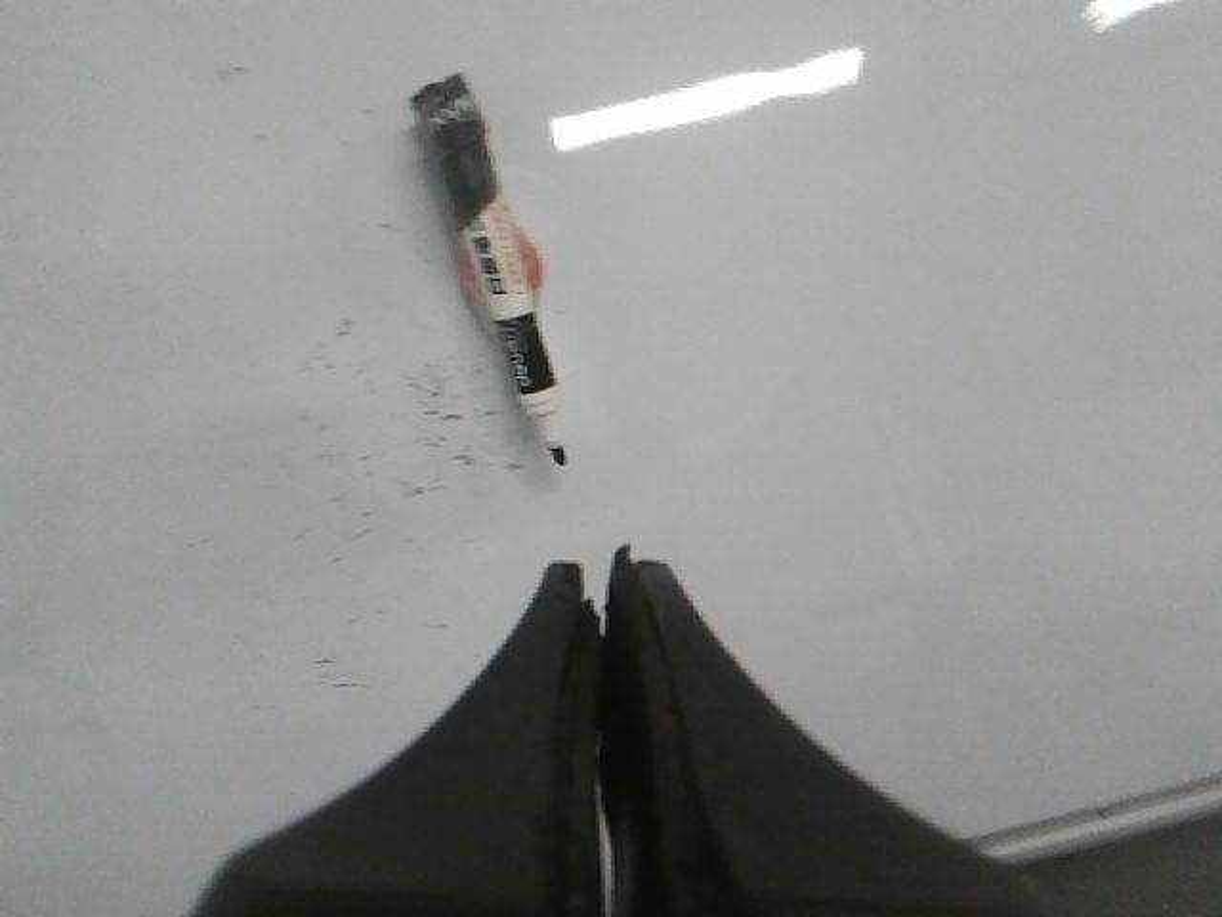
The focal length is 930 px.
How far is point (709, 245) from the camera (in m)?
0.351
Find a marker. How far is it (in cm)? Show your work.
Position in the image: (503, 276)
Endpoints: (428, 87), (559, 417)
Size in pixels = √((559 − 428)² + (417 − 87)²) = 355 px
Actual size ≈ 11.9 cm
Distance from the camera = focal length × actual size / size in pixels = 930 × 11.9 / 355 = 31.2 cm
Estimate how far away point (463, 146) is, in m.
0.307
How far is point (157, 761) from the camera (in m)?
0.378
